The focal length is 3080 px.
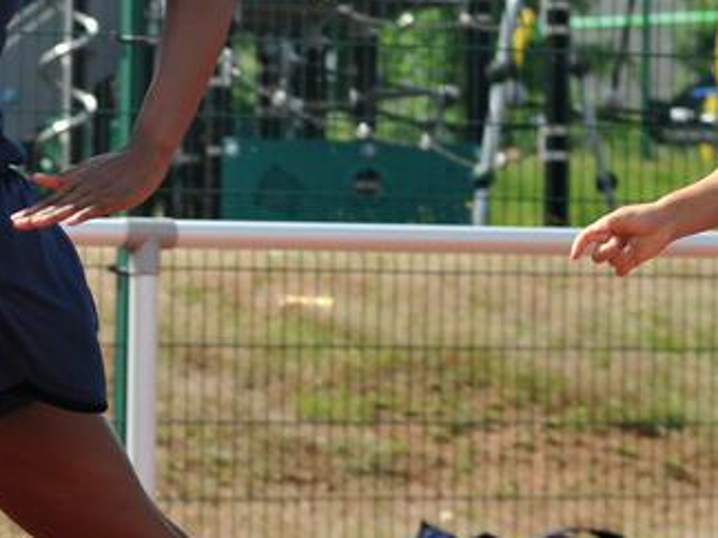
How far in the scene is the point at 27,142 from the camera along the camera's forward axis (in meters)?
11.4

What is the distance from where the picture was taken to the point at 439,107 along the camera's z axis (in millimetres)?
12465

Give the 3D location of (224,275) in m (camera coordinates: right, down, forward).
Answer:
(-0.49, 0.02, 11.33)

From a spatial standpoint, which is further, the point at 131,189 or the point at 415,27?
the point at 415,27

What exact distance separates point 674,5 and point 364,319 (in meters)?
2.83

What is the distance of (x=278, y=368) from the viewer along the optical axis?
11.7 m

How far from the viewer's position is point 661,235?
5.74 m

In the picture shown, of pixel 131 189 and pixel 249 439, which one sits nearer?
pixel 131 189

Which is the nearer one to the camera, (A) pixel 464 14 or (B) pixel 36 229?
(B) pixel 36 229

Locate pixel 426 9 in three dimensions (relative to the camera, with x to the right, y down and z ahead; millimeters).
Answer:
(287, -1104, 13126)

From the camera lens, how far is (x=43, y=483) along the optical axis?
4.82 m

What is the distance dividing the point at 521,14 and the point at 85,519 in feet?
33.0

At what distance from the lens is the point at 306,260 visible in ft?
36.5

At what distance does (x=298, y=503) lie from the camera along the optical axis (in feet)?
38.5

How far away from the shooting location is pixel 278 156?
37.2 ft

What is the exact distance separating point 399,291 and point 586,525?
1559mm

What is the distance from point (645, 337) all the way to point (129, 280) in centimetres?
363

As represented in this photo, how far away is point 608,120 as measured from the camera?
13.9m

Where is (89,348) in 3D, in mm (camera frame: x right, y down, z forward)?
(-424, 126, 4842)

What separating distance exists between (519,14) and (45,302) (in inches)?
394

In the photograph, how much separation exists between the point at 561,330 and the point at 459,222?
1209 millimetres
